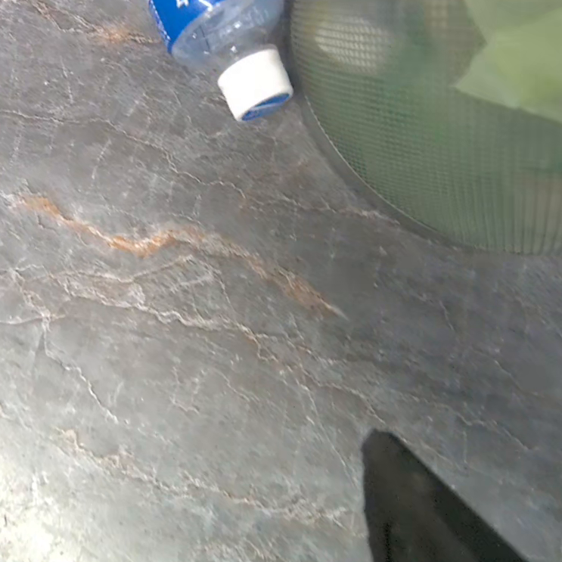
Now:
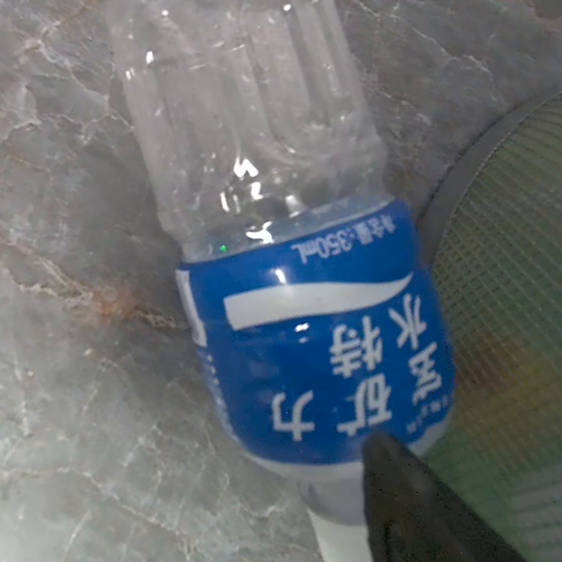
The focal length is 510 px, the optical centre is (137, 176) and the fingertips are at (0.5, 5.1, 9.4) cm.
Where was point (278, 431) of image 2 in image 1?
[178, 5]
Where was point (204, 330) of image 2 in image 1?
out of view
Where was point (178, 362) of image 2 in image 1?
[154, 60]
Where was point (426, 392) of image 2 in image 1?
out of view
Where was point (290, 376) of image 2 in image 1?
out of view
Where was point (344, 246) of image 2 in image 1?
out of view
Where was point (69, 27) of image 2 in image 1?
out of view
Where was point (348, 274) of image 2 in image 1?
out of view
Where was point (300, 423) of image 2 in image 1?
out of view
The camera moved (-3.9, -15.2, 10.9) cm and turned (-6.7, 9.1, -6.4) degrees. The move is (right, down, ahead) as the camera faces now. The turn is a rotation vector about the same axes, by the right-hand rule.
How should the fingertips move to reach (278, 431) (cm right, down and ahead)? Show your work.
In image 1: (178, 5)
Lens distortion: small, but non-square pixels can throw off triangulation
Depth by eye ≈ 11.4 cm
Right of the camera ≈ 3.2 cm
Down from the camera ≈ 5.3 cm
Offset = (right, down, depth) - fingertips = (3.2, 5.3, 11.4) - (0.5, 5.1, 9.4) = (2.7, 0.2, 2.0) cm
If I closed now, would that point be between the fingertips? no
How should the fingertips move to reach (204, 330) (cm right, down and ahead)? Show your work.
In image 1: out of view, so can't triangulate
Depth by eye ≈ 12.7 cm
Right of the camera ≈ 1.7 cm
Down from the camera ≈ 3.6 cm
Offset = (right, down, depth) - fingertips = (1.7, 3.6, 12.7) - (0.5, 5.1, 9.4) = (1.2, -1.5, 3.3) cm
If I closed now, would that point be between the fingertips? no
